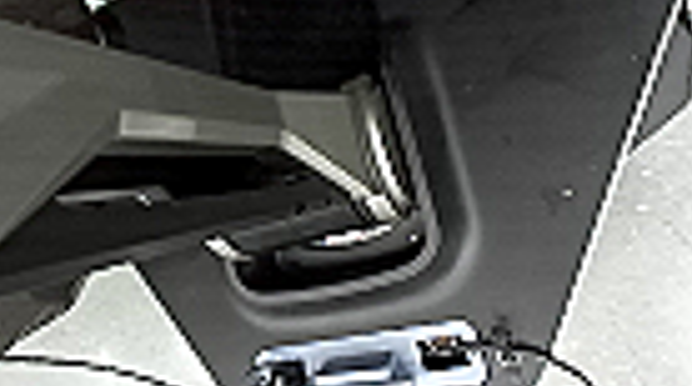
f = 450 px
* **Euclidean the point at (228, 368)–the point at (659, 383) (m):** 0.601
* **Euclidean the point at (498, 52)–the point at (554, 213) (m):** 0.166
* **Euclidean the point at (333, 308)–the point at (664, 42) (m):** 0.417
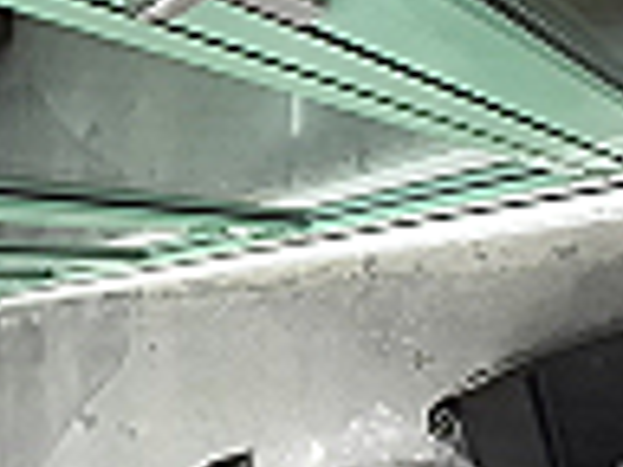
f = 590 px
* **Euclidean the point at (269, 35)–the point at (133, 22) (m):** 0.101
* **Euclidean the point at (269, 295)–the point at (470, 353) (m):** 0.725
* **Euclidean the point at (535, 392)–the point at (613, 236) (m):** 0.379
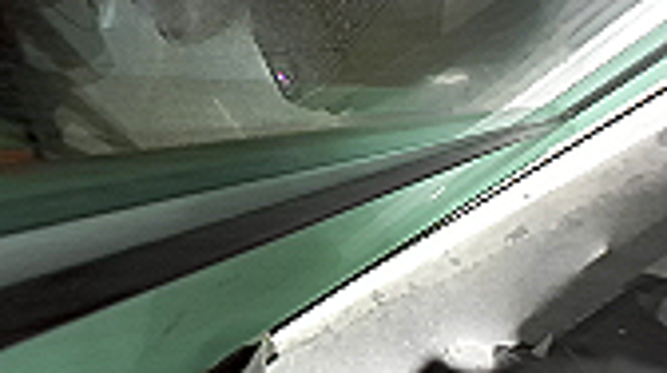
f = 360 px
* **Euclidean the point at (522, 208)–the point at (17, 287) (m):** 1.005
* **Euclidean the point at (637, 299)–the point at (545, 180) (m):** 0.316
* **Euclidean the point at (37, 291)–the point at (41, 267) (m):** 0.011
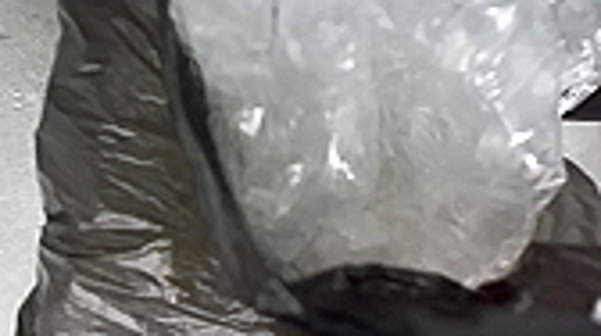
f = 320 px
* **Euclidean the point at (119, 194)–the point at (130, 248) (m):** 0.025
* **Euclidean the point at (101, 294)–the point at (134, 194) (m):** 0.044
* **Euclidean the point at (130, 198)–the point at (84, 252) (m):** 0.030
